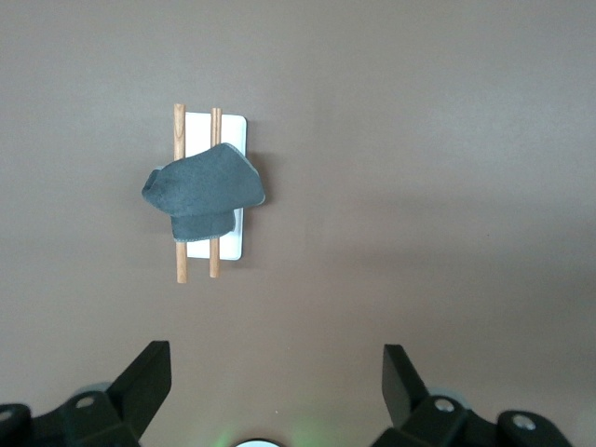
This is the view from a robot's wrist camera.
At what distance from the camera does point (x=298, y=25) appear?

~55.1 centimetres.

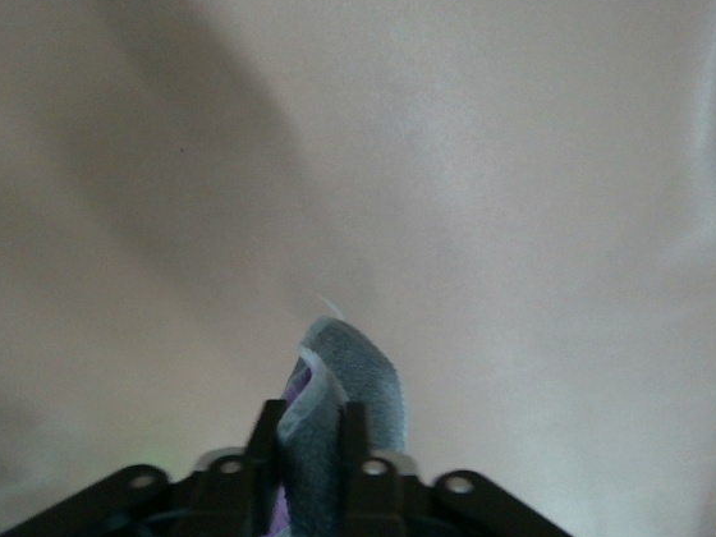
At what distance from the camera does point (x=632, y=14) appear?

~33.9 centimetres.

